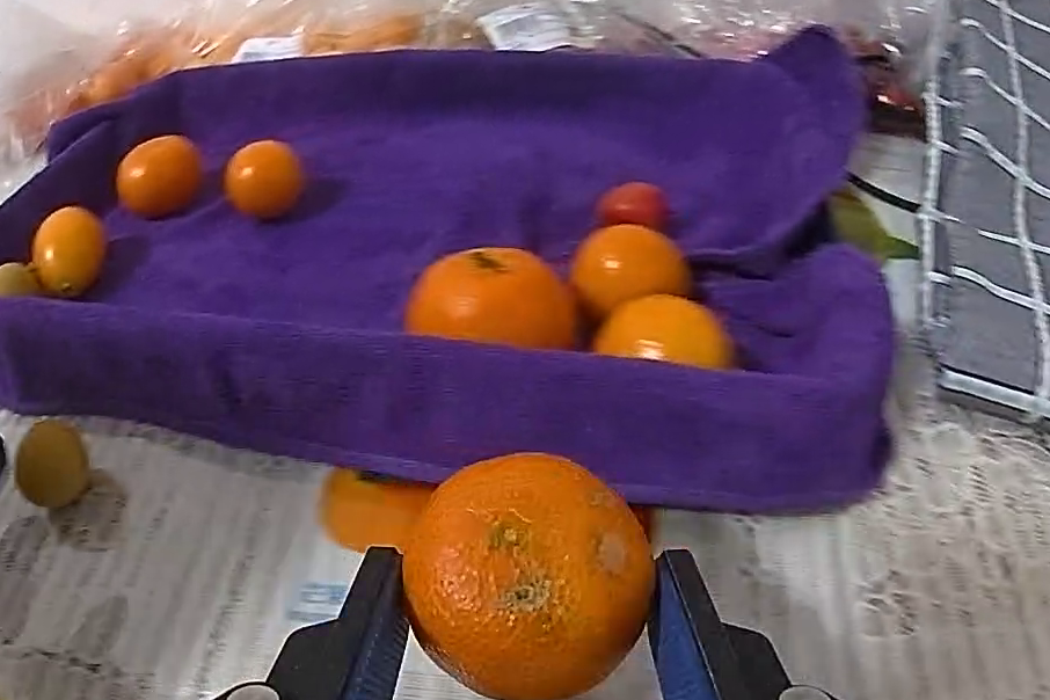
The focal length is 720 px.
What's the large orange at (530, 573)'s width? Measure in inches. 1.5
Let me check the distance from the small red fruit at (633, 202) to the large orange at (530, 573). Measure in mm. 157
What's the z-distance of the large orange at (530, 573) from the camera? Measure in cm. 10.0
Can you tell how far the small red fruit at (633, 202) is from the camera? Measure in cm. 22.7
